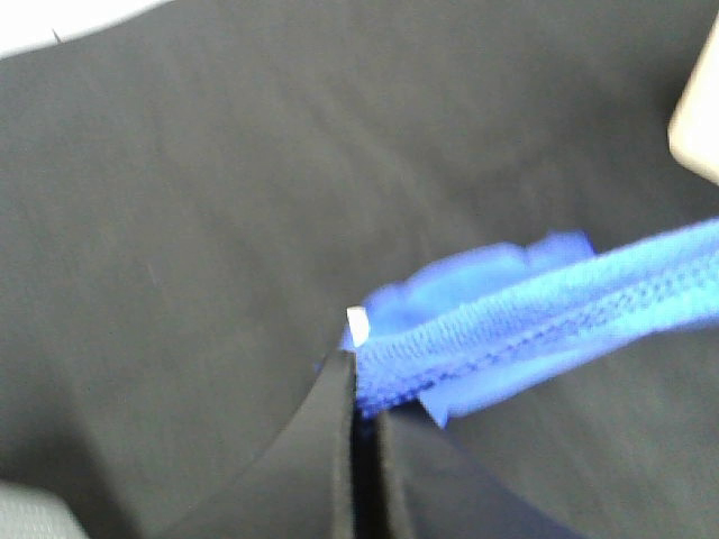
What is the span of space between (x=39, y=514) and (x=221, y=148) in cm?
41.7

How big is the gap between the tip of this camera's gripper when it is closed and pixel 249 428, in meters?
0.43

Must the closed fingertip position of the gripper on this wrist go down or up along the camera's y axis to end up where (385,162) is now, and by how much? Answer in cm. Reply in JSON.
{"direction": "up", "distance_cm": 12.8}

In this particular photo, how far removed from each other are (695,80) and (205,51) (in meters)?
0.59

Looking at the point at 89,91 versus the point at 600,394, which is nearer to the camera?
the point at 600,394

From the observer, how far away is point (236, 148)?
678mm

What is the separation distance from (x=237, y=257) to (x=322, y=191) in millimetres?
122

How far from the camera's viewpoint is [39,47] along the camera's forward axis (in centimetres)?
80.0

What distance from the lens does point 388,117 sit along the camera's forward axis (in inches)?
26.72

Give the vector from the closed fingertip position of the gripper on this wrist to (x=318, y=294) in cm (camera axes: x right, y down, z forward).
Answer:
(-4.0, 2.0, 45.4)

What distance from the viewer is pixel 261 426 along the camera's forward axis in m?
0.52

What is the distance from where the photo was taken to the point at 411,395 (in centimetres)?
9.6

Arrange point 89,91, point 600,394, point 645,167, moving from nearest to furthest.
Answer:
point 600,394
point 645,167
point 89,91

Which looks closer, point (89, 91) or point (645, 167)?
point (645, 167)

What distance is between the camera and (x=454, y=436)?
1.634 feet

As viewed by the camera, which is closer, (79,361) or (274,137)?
(79,361)

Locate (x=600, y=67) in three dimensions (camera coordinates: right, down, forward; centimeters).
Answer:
(29.7, -21.7, 68.4)

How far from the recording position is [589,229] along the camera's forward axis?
0.58m

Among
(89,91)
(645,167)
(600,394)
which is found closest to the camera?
(600,394)

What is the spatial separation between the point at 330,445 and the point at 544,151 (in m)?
0.61

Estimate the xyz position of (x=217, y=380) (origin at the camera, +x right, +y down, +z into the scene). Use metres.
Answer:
(-0.136, 0.132, 0.543)

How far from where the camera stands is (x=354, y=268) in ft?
1.92

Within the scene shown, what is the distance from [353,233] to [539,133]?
0.25 meters

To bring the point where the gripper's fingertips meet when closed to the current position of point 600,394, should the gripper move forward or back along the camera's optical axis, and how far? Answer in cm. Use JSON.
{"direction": "forward", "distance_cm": 38.2}

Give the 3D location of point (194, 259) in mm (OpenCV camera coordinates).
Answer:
(-178, 16, 609)

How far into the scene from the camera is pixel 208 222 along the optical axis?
0.63m

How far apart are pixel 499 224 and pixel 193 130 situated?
39.1 centimetres
